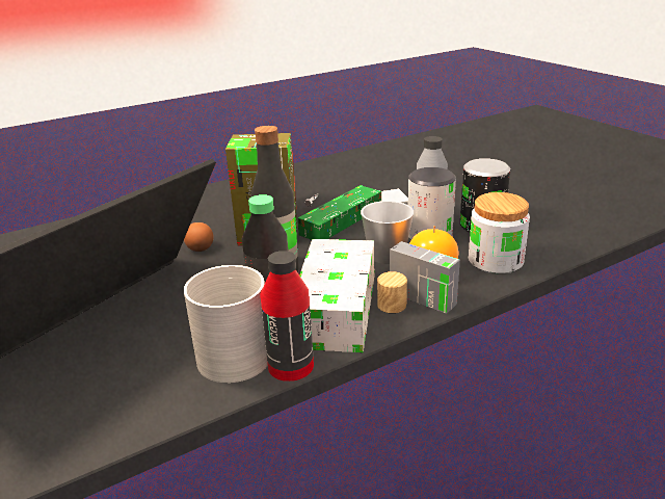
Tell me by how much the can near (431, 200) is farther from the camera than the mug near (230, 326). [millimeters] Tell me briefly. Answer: In this image, the can near (431, 200) is behind the mug near (230, 326) by roughly 270 millimeters.
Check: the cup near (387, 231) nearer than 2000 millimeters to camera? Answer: yes
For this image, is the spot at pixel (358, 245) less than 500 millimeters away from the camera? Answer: no
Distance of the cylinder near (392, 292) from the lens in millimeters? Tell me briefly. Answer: The distance between the lens and the cylinder near (392, 292) is 814 millimeters.
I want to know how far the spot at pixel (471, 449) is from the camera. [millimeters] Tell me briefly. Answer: The spot at pixel (471, 449) lies at roughly 1715 millimeters from the camera.
